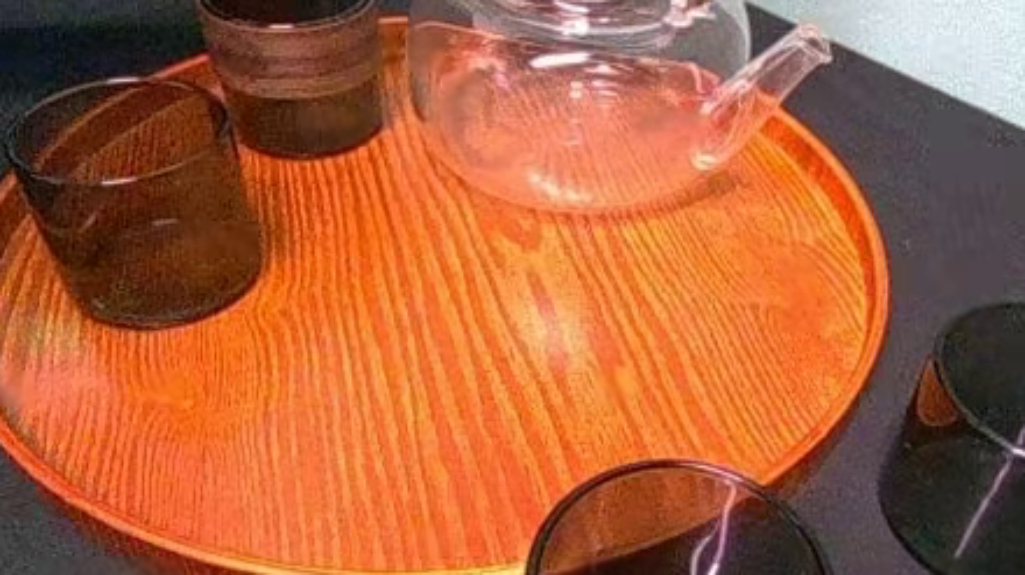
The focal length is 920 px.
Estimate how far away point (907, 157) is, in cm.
44.1
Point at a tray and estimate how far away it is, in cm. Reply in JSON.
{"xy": [425, 373], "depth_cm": 30.7}
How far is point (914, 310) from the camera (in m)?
0.356
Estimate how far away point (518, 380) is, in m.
0.308
